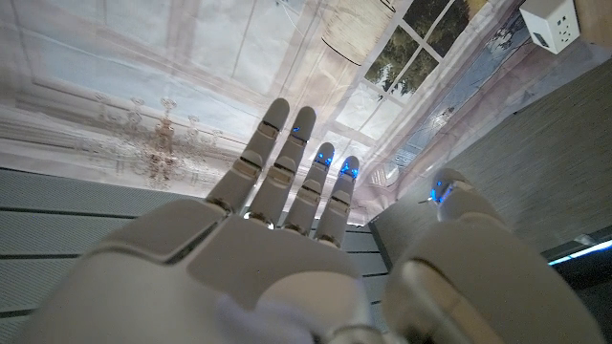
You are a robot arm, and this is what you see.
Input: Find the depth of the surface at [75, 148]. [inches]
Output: 18.3 inches.
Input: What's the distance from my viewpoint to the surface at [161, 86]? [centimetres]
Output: 41.7 centimetres.
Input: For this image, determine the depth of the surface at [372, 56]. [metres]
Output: 0.469 metres.
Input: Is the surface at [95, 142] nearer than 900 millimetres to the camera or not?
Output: Yes.
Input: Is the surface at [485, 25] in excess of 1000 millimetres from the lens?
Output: No.
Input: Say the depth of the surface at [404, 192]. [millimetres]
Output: 817 millimetres.
